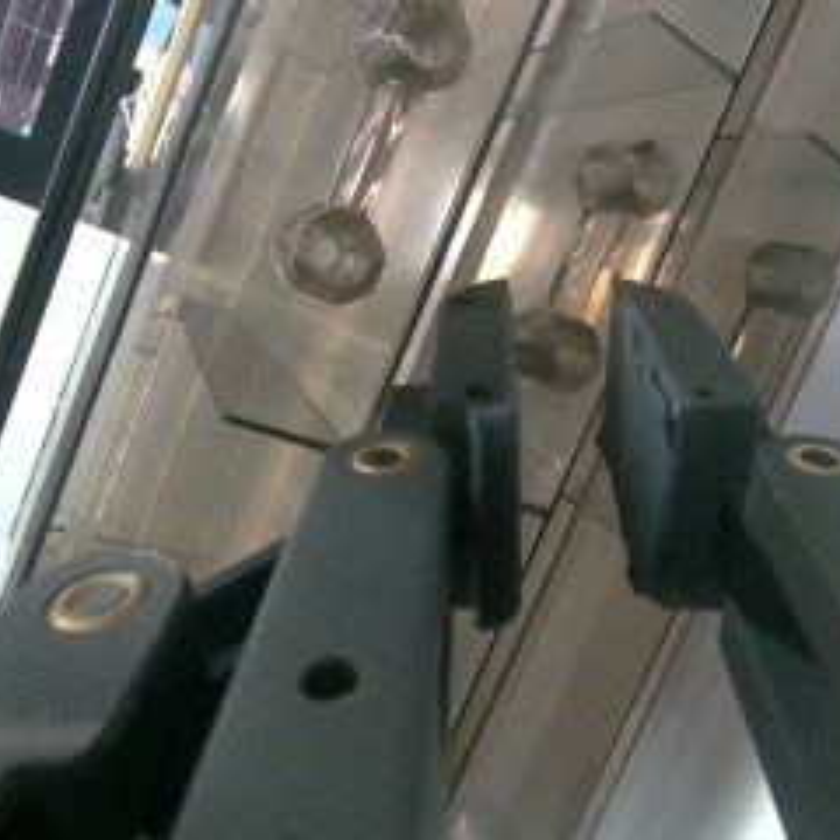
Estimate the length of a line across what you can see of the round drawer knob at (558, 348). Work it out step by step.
Actual size ≈ 1.0 cm
Edges: (558, 313), (558, 390)
Size in the image = 390 − 313 = 77 px
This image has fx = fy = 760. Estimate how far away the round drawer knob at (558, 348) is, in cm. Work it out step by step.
Distance = focal length × actual size ÷ size in the image = 760 × 1.0 ÷ 77 = 9.9 cm
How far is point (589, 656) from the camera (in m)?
0.130
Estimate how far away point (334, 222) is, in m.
0.081
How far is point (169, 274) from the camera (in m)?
0.083
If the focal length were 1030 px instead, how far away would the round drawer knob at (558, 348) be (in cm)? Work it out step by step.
Distance = focal length × actual size ÷ size in the image = 1030 × 1.0 ÷ 77 = 13.4 cm
